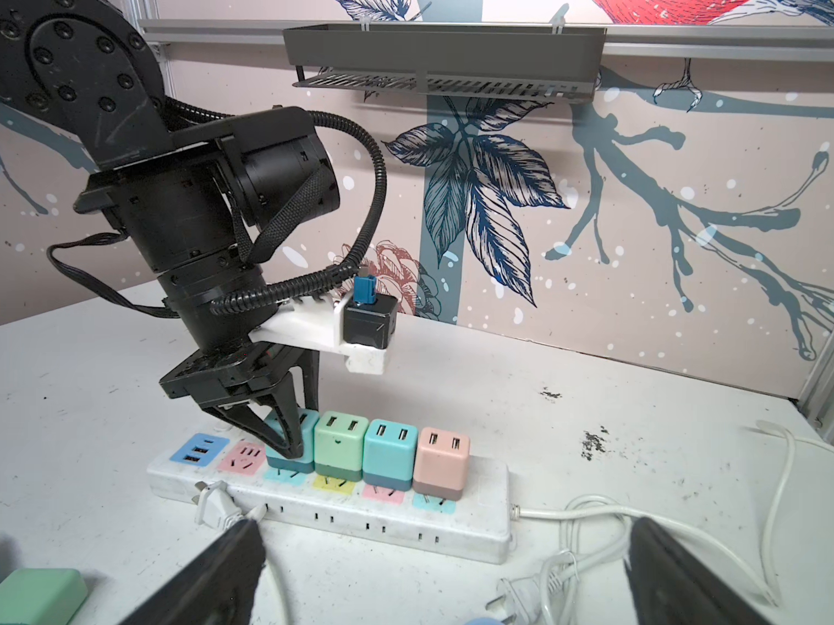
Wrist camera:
To keep away from the blue square socket block seen at (x=301, y=463), should the gripper head left or head right?
right

In this image, should the gripper shift left or right to narrow the gap between itself and the white power strip seen at (x=463, y=527)?
right

After a forward step of 18 centimeters, would the gripper's fingertips sit short of the white power strip seen at (x=463, y=527)?
no

